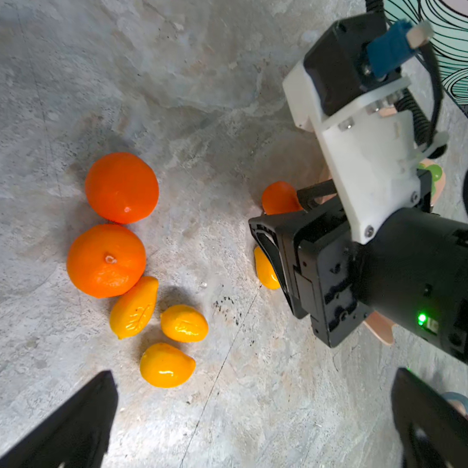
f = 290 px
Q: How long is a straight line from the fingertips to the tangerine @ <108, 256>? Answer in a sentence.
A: The gap between the jaw tips and the tangerine @ <108, 256> is about 11.4 cm.
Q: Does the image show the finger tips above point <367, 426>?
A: Yes.
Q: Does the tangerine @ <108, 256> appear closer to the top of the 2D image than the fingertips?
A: Yes.
